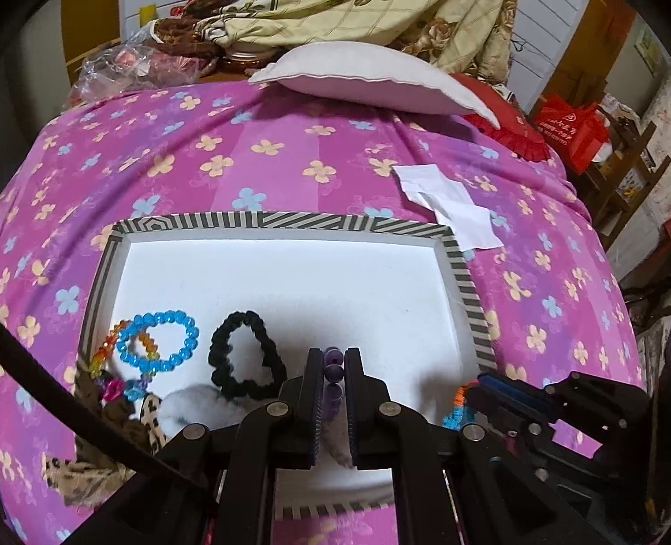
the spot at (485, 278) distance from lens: 11.1 inches.
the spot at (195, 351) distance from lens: 7.3 inches.
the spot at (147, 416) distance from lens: 5.7 inches.
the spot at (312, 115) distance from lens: 15.5 inches.
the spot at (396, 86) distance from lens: 13.4 inches.
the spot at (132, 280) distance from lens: 8.0 inches.
